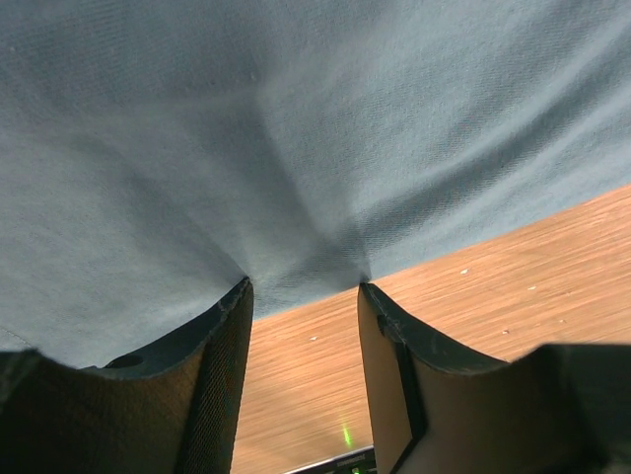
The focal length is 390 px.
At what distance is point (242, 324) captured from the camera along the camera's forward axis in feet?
0.390

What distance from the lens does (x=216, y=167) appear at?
0.110 meters

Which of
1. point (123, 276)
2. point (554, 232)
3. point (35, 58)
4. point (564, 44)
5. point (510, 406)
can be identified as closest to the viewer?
point (510, 406)

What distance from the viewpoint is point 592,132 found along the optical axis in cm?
12.7

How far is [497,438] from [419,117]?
8.7cm

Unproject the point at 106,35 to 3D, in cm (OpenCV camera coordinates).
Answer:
(-4.5, -4.4, 8.3)

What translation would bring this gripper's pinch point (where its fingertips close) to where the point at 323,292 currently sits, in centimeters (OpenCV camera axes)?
(0.7, 0.5, 1.8)

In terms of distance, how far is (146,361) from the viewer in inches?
2.81

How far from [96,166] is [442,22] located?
0.313 ft

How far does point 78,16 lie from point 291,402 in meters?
0.247

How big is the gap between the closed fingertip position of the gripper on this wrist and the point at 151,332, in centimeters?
7.0

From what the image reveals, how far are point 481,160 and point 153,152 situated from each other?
0.100 meters

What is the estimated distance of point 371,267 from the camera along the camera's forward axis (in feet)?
0.523

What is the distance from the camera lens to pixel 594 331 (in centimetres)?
29.6

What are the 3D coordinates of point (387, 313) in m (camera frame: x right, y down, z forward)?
(0.020, 0.020, 0.107)

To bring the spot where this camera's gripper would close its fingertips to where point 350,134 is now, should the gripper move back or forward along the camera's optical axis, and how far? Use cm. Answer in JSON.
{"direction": "back", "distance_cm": 3.9}

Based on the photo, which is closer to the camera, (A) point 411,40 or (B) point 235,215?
(A) point 411,40

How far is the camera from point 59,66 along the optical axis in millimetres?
86

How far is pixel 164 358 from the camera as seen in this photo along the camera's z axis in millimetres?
74

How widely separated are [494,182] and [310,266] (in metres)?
0.073

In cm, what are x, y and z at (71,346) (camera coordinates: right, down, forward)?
(-9.9, 4.3, 15.5)

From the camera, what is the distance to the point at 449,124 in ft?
0.372

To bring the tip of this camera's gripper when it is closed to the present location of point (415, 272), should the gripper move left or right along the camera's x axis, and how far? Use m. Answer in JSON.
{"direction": "right", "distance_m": 0.047}

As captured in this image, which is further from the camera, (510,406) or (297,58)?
(297,58)

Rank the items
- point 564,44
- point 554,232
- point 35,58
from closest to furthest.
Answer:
point 35,58 → point 564,44 → point 554,232

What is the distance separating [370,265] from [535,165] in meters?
0.070
